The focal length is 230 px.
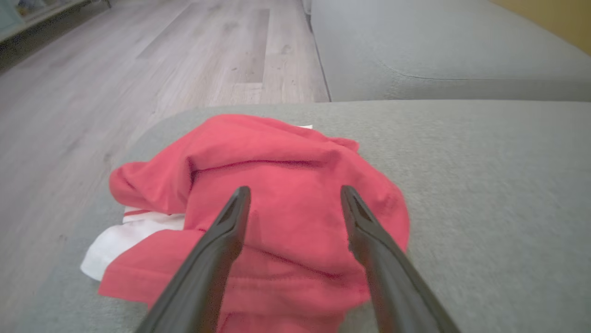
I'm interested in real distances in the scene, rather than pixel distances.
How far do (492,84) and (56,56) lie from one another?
2.056 m

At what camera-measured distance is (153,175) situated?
0.148 meters

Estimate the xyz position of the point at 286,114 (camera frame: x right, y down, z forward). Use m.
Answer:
(-0.012, -0.074, 0.267)

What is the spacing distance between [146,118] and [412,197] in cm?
98.9

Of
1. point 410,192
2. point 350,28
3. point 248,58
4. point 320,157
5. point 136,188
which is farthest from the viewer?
point 248,58

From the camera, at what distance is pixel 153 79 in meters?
1.046

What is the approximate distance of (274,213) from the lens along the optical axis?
0.105 m

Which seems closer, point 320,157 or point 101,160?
point 320,157

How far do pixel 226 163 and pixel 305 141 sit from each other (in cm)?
4.4

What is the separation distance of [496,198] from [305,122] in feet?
0.606

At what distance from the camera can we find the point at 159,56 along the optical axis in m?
1.208

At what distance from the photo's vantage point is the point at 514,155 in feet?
0.673

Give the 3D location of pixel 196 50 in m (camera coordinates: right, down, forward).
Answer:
(-0.559, -0.709, 1.249)

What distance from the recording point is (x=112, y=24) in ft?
5.178

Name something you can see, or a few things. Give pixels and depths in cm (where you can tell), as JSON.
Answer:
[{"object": "small white tag", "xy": [307, 126]}, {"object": "crumpled red fabric garment", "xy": [286, 157], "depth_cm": 11.9}]

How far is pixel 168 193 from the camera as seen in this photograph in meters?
0.140

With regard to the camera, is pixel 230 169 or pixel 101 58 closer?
pixel 230 169

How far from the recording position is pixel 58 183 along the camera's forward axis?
66.8 centimetres
